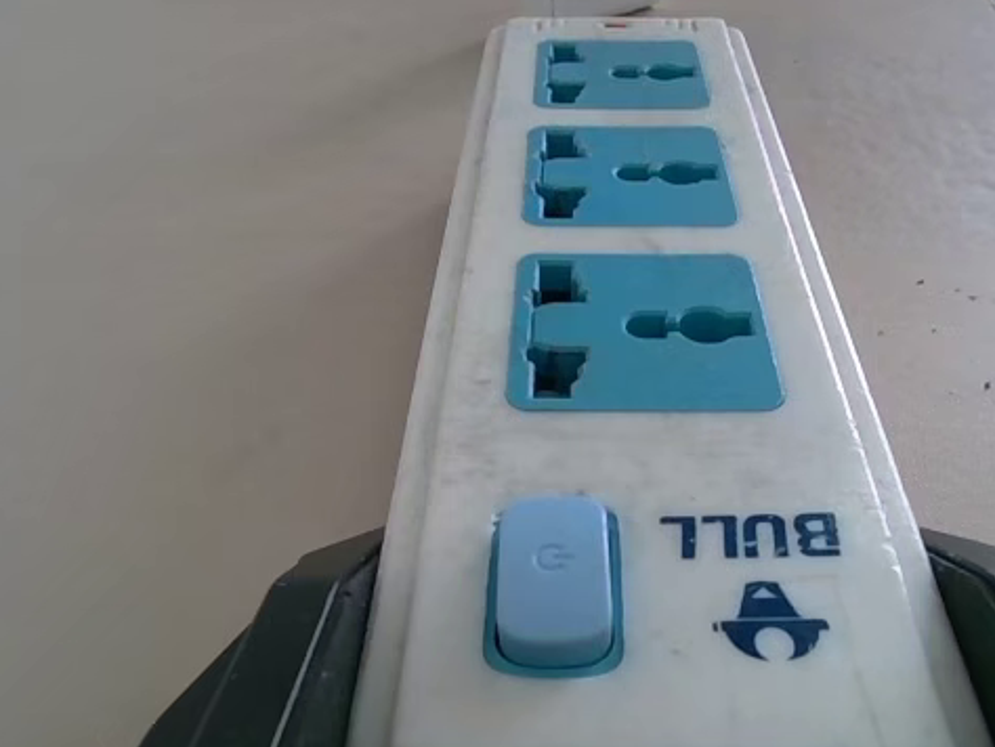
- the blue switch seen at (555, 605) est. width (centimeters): 1.2
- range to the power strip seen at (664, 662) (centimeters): 7.4
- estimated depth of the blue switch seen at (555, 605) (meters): 0.074
